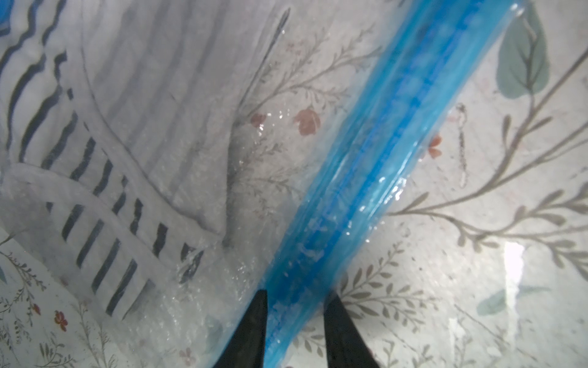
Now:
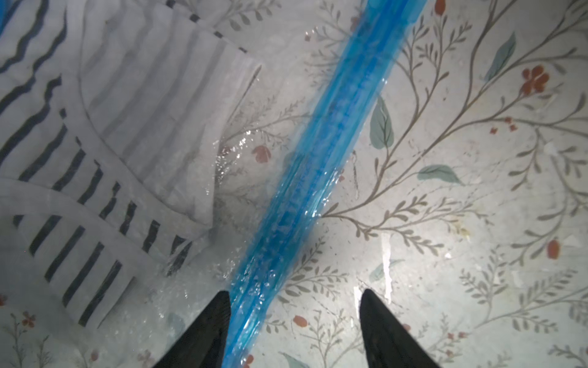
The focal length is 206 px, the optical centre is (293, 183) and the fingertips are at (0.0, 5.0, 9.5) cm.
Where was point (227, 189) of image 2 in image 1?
[263, 173]
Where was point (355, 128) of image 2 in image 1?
[468, 65]
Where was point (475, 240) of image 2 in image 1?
out of view
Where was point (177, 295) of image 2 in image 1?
[190, 305]
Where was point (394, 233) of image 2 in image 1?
[534, 244]
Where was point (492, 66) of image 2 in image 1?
out of view
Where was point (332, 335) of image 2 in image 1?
out of view
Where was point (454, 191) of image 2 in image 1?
out of view
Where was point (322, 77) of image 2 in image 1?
out of view
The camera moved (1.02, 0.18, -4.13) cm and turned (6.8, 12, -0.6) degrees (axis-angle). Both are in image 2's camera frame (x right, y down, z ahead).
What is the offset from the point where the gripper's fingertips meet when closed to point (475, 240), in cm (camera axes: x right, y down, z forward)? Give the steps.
Same point in image 1: out of view, so can't triangulate
Depth ≈ 12.6 cm
Right of the camera ≈ 11.2 cm
Down from the camera ≈ 3.3 cm
Offset = (right, down, depth) − fingertips = (11.2, 3.3, 12.6) − (0.0, 5.0, 9.5) = (11.2, -1.7, 3.1) cm
If I closed now, would that point be between the fingertips? no
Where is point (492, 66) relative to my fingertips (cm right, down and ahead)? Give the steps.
Same point in image 1: out of view, so can't triangulate
Depth ≈ 12.3 cm
Right of the camera ≈ 11.9 cm
Down from the camera ≈ -6.5 cm
Offset = (right, down, depth) − fingertips = (11.9, -6.5, 12.3) − (0.0, 5.0, 9.5) = (11.9, -11.5, 2.8) cm
If I closed now, would that point be between the fingertips? no
